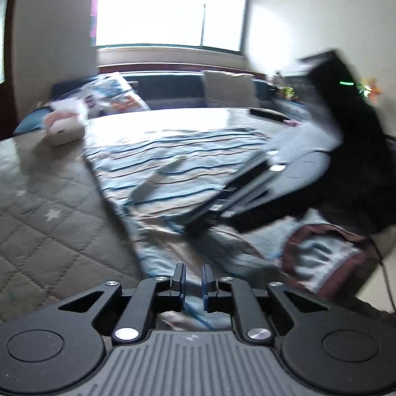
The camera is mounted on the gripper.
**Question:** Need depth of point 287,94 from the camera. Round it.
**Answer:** Somewhere near 2.29 meters.

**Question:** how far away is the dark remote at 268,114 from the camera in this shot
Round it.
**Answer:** 0.77 meters.

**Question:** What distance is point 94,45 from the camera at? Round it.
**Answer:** I'd say 1.49 meters.

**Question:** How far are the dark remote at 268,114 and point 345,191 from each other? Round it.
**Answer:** Approximately 0.72 meters.

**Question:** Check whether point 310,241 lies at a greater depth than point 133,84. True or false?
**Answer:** false

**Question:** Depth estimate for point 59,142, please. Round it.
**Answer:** 0.42 meters, roughly.

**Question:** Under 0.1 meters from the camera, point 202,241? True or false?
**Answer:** false

